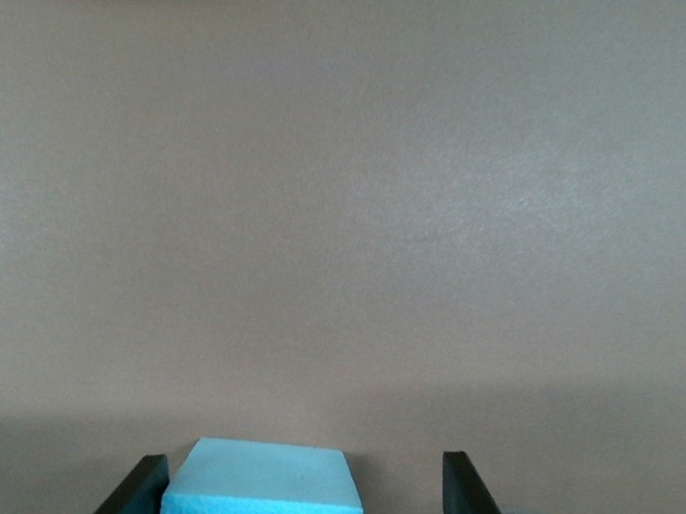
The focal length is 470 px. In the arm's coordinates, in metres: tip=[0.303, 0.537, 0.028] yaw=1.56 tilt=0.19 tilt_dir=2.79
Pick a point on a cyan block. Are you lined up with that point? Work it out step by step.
Cyan block: at (260, 506)
Going straight down, the gripper lands at: (308, 436)
Error right in the picture ≈ -0.015 m
Error up in the picture ≈ -0.006 m
Picture right, in the arm's axes = (cos(yaw), sin(yaw)) = (cos(1.56), sin(1.56)) = (0.011, 1.000)
Picture up, in the arm's axes = (-sin(yaw), cos(yaw)) = (-1.000, 0.011)
Move = error right · picture right + error up · picture up = -0.015 · (0.011, 1.000) + (-0.006) · (-1.000, 0.011) = (0.006, -0.015) m
New position = tip + move = (0.303, 0.537) + (0.006, -0.015) = (0.309, 0.522) m
Distance to move = √(0.006² + (-0.015)²) = 0.016 m
Lined up (within 0.02 m)? 0.016 < 0.02, so yes
